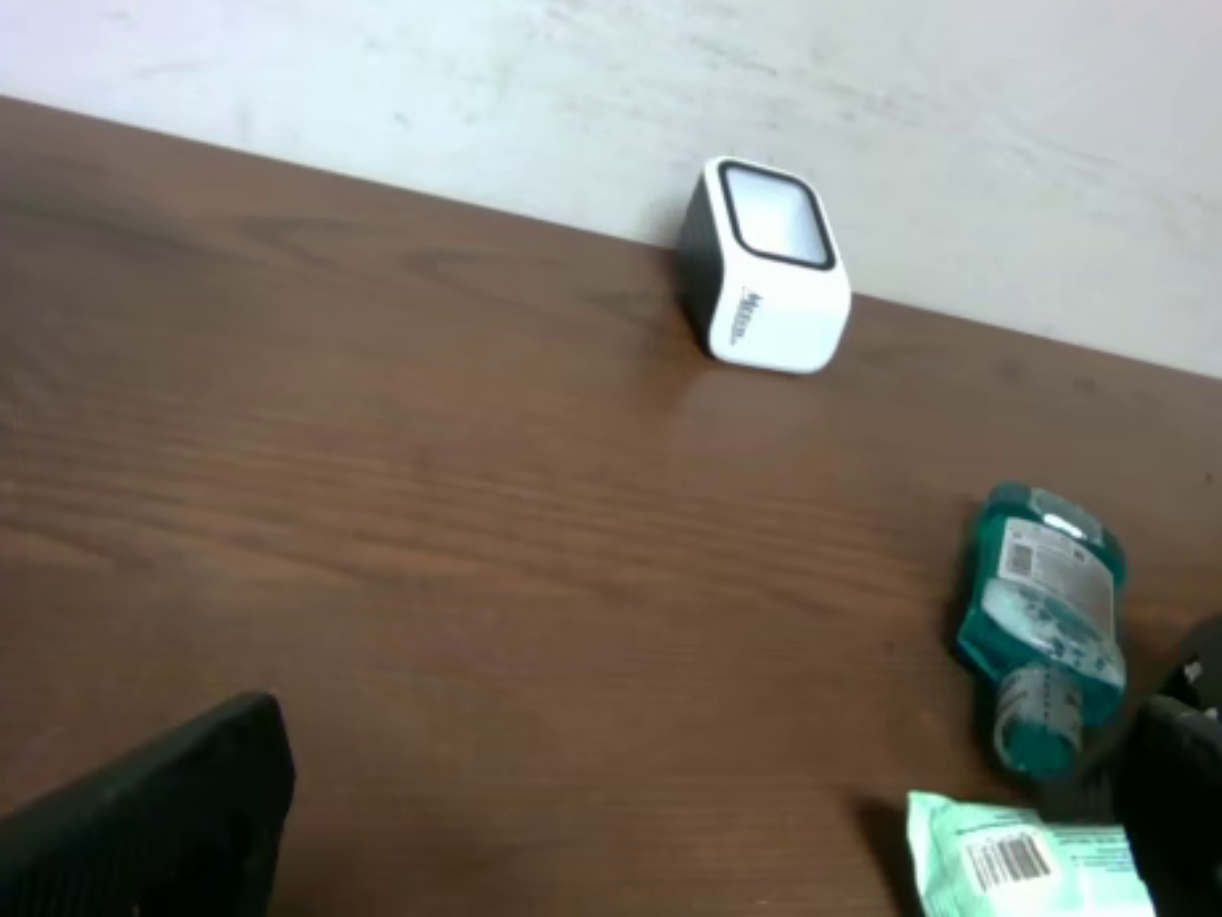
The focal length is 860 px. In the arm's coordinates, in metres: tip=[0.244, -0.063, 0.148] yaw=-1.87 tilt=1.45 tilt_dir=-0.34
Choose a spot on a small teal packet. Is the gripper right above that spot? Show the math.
Small teal packet: at (1005, 865)
Spot straight below the gripper: below the picture
Error right in the picture ≈ 0.152 m
Error up in the picture ≈ 0.091 m
Picture right, in the arm's axes = (cos(yaw), sin(yaw)) = (cos(-1.87), sin(-1.87)) = (-0.295, -0.956)
Picture up, in the arm's axes = (-sin(yaw), cos(yaw)) = (0.956, -0.295)
Move = error right × picture right + error up × picture up = 0.152 × (-0.295, -0.956) + 0.091 × (0.956, -0.295) = (0.042, -0.172) m
Target = tip + move = (0.244, -0.063) + (0.042, -0.172) = (0.286, -0.235) m
Length of the move = √(0.042² + (-0.172)²) = 0.177 m
Lined up (within 0.02 m)? 0.177 ≥ 0.02, so no
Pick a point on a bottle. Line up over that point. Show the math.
Bottle: at (1037, 634)
Spot straight below the gripper: below the picture
Error right in the picture ≈ 0.192 m
Error up in the picture ≈ 0.190 m
Picture right, in the arm's axes = (cos(yaw), sin(yaw)) = (cos(-1.87), sin(-1.87)) = (-0.295, -0.956)
Picture up, in the arm's axes = (-sin(yaw), cos(yaw)) = (0.956, -0.295)
Move = error right × picture right + error up × picture up = 0.192 × (-0.295, -0.956) + 0.190 × (0.956, -0.295) = (0.125, -0.240) m
Target = tip + move = (0.244, -0.063) + (0.125, -0.240) = (0.369, -0.303) m
Length of the move = √(0.125² + (-0.240)²) = 0.271 m
Lined up to begin with (within 0.02 m)? 0.271 ≥ 0.02, so no
